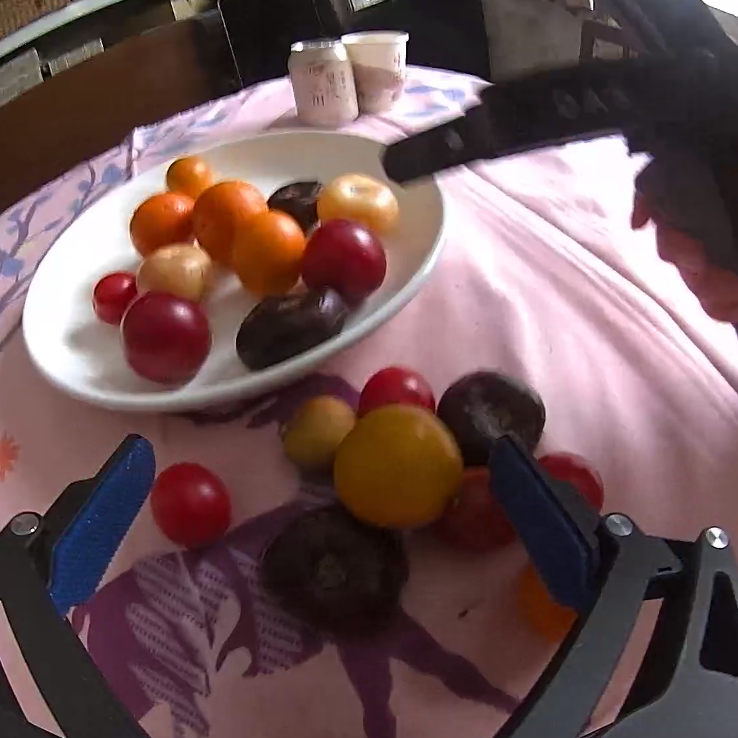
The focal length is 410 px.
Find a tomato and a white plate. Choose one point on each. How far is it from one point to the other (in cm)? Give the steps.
Tomato: at (393, 383), depth ~ 14.2 cm
White plate: at (73, 347), depth ~ 19.3 cm
Difference in the image plane ~ 16.0 cm
Depth difference = 19.3 - 14.2 = 5.1 cm
Straight-line distance = sqrt(difference in the image plane**2 + depth difference**2) = sqrt(16.0**2 + 5.1**2) = 16.8 cm
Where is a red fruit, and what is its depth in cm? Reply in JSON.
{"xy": [187, 497], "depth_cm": 12.3}
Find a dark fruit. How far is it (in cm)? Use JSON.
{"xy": [338, 572], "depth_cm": 10.0}
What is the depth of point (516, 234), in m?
0.224
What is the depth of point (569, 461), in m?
0.108
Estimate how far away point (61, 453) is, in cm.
16.5
